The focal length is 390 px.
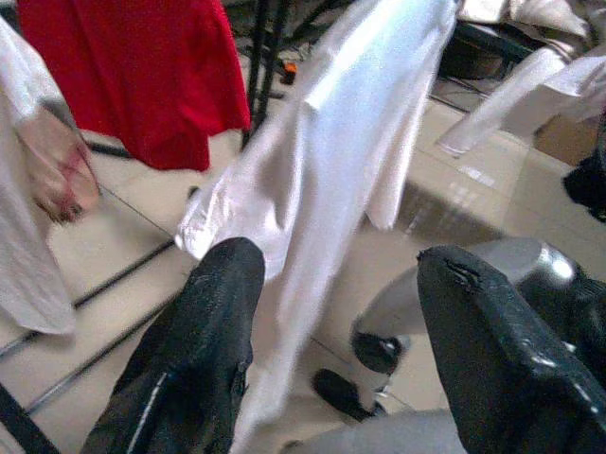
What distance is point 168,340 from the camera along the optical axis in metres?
0.06

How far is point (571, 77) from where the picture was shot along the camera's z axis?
0.72 meters

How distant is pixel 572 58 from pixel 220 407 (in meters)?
0.92

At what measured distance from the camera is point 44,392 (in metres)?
0.74

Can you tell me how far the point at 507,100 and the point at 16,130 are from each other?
2.726 ft

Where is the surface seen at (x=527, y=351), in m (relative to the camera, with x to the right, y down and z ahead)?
(0.035, 0.020, 0.060)

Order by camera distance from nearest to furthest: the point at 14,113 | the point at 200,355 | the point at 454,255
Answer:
1. the point at 200,355
2. the point at 454,255
3. the point at 14,113

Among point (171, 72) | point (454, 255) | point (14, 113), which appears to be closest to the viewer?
point (454, 255)

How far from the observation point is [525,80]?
2.489 ft

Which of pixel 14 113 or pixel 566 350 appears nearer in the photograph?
pixel 566 350

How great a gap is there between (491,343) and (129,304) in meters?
0.94

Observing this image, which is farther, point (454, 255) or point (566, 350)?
point (454, 255)

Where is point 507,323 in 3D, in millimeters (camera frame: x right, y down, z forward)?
(34, 16, 65)

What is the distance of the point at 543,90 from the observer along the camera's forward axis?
0.75 m

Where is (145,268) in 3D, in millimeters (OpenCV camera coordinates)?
(-401, 103, 948)

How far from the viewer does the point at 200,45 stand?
54.1cm

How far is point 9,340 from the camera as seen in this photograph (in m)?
0.79

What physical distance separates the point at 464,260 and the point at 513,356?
2.6 cm

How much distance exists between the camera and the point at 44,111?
1.272ft

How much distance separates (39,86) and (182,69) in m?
0.22

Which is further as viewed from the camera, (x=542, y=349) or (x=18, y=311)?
(x=18, y=311)

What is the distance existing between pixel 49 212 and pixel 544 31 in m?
0.93

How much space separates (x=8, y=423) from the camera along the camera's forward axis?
70.0 cm
